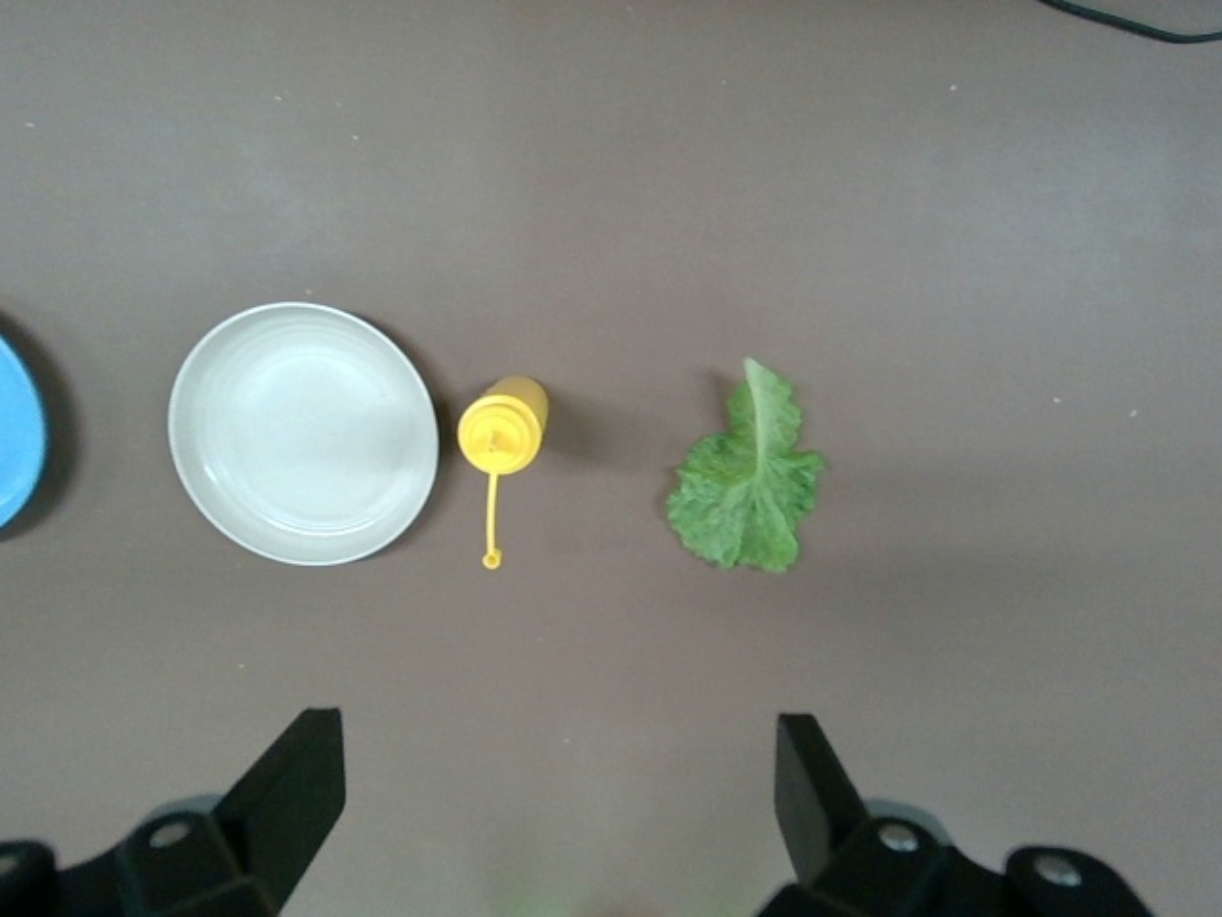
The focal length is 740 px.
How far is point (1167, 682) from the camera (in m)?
0.64
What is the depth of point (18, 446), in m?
0.55
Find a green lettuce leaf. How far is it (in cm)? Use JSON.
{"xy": [739, 501], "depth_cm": 57.0}
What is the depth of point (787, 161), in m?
0.54
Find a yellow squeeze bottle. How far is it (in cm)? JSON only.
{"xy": [503, 428], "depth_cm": 42.1}
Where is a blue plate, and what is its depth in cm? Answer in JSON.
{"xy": [23, 425], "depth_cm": 54.6}
